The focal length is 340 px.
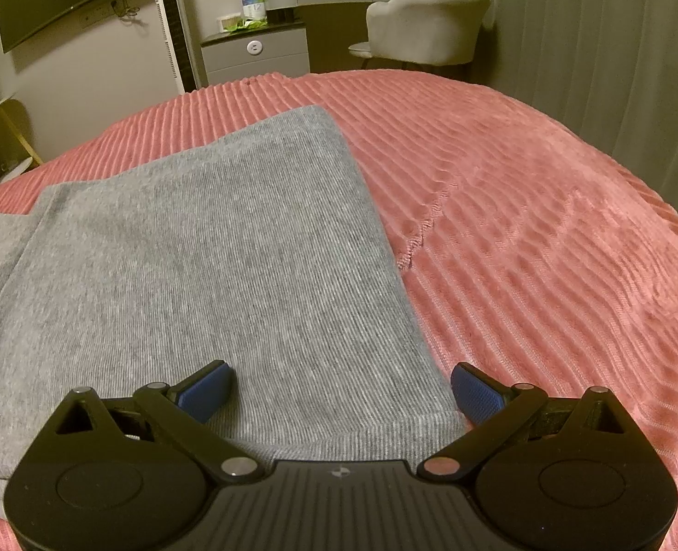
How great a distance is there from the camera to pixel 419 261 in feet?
0.568

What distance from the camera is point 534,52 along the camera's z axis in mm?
871

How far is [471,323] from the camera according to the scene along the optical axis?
0.486ft

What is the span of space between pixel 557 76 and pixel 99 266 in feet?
4.125

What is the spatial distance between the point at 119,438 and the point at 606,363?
186 millimetres

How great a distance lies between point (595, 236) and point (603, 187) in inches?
3.53

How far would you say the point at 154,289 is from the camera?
16.9cm

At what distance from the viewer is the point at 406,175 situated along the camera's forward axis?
22.9 cm

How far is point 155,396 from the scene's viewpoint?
78mm

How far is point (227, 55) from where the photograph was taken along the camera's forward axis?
1033 mm

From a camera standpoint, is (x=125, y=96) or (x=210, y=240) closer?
(x=210, y=240)

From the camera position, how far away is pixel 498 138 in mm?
274

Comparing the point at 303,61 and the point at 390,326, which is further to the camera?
the point at 303,61

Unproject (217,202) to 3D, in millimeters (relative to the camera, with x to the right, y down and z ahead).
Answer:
(-79, -48, 210)

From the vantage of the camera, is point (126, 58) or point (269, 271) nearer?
point (269, 271)

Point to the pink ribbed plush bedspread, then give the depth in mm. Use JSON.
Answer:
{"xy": [542, 231], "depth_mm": 185}

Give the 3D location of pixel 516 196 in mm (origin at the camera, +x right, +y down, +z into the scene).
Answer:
(121, -56, 210)

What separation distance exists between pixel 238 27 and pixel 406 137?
1.269 metres
